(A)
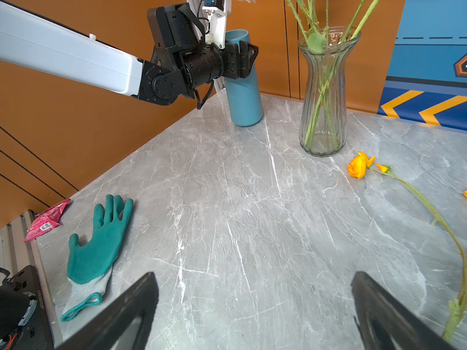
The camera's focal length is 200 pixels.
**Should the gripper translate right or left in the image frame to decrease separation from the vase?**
right

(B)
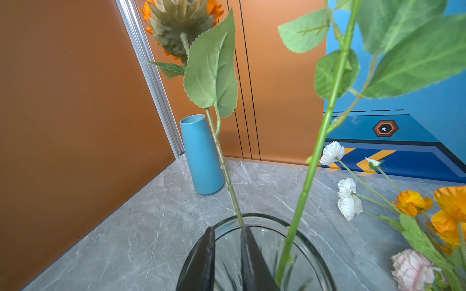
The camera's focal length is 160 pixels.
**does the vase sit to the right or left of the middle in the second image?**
right

